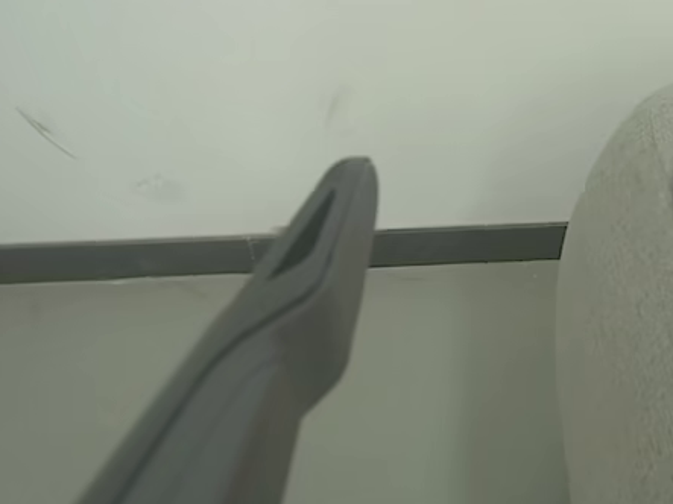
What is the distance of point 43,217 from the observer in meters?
0.844

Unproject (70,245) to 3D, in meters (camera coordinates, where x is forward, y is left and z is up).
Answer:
(0.862, 0.277, 0.010)

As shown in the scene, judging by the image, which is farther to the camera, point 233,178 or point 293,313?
point 233,178

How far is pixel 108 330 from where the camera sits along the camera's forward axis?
814 mm

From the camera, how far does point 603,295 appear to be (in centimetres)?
35.2

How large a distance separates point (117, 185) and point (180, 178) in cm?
6.4

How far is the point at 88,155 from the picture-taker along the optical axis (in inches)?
30.97

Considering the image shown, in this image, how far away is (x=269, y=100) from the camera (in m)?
0.718

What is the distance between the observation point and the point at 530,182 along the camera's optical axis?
74.4 centimetres

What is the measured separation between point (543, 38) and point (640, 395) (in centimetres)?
43.2

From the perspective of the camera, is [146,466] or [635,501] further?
[635,501]

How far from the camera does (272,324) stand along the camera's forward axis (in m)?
0.086

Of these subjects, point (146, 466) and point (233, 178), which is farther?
point (233, 178)

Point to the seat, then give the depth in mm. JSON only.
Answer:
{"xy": [640, 389], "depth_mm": 294}

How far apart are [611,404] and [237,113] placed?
503 millimetres

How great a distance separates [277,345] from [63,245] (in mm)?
828

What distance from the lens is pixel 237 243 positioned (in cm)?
83.3

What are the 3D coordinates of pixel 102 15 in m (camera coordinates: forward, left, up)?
(0.684, 0.199, 0.206)
